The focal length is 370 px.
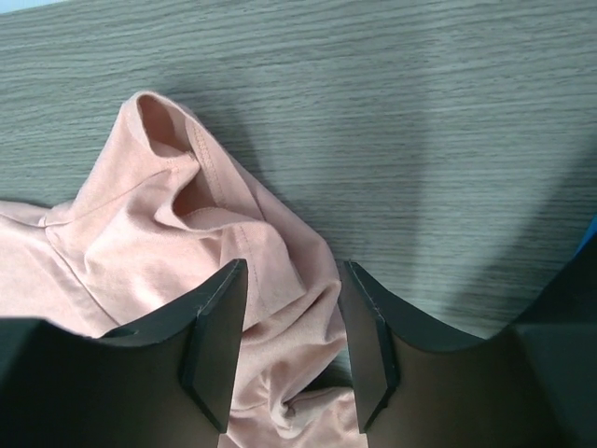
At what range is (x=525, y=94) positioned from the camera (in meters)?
0.144

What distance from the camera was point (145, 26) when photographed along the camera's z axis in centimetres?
19.2

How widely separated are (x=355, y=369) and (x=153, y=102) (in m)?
0.143

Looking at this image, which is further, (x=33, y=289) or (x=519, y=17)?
(x=33, y=289)

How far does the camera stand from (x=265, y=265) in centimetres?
16.6

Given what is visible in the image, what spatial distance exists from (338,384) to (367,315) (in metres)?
0.118

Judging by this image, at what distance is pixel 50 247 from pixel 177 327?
0.208m

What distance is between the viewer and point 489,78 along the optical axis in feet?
0.483

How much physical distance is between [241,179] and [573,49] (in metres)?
0.144

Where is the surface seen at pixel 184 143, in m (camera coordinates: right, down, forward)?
(-0.058, -0.041, 0.184)

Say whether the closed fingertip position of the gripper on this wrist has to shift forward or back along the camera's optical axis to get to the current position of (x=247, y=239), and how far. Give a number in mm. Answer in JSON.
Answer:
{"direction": "forward", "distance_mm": 22}

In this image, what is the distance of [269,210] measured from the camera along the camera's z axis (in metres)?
0.178

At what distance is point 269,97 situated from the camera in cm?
17.7

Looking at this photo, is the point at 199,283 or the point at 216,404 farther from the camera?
the point at 199,283

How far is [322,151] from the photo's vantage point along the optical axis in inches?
6.84

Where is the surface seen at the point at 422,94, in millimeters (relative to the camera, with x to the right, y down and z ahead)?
(52, -55, 156)

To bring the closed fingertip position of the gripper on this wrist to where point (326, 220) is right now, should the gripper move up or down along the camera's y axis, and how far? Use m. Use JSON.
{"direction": "up", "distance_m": 0.019}

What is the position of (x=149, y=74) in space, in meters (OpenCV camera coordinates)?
(-0.081, -0.081, 0.196)

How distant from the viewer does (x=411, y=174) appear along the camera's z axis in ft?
0.535

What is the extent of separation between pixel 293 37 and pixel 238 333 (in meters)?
0.133

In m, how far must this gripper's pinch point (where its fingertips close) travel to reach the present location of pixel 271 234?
0.024

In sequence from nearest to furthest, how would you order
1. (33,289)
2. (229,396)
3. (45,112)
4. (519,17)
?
1. (229,396)
2. (519,17)
3. (45,112)
4. (33,289)

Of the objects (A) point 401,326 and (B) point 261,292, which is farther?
(B) point 261,292

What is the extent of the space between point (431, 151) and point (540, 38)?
5.7 centimetres

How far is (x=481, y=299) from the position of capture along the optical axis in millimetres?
163

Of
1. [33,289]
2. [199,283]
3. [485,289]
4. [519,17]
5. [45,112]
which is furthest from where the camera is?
[33,289]

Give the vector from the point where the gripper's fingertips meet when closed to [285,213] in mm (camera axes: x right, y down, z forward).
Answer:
(-4, -23, 28)
